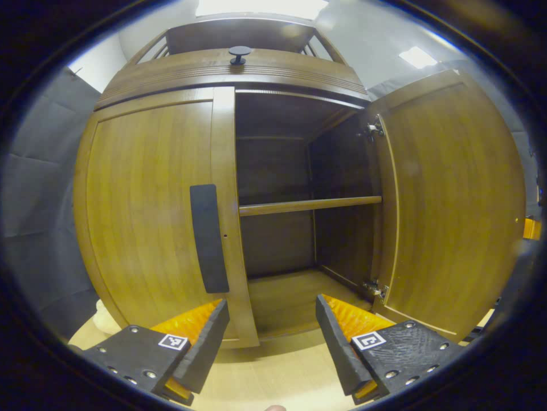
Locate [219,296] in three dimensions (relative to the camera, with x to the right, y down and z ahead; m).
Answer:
(-0.021, 0.040, 0.061)

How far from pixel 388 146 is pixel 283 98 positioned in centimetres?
5.9

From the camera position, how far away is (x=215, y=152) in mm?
60

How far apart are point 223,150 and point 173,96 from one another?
0.039m

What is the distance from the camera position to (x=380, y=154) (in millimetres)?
83

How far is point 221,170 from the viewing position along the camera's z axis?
61 mm

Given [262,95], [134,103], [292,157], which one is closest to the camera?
[134,103]

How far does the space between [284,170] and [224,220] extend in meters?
0.126

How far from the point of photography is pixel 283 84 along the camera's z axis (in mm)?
68

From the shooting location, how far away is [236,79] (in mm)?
62

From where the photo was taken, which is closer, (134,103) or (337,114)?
(134,103)

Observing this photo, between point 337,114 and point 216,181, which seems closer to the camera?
point 216,181

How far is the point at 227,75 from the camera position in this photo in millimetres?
61

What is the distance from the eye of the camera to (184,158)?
57 millimetres

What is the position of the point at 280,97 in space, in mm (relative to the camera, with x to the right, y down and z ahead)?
(4, -60, 75)

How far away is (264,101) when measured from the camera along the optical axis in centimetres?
8.0

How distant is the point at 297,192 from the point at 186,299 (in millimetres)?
147
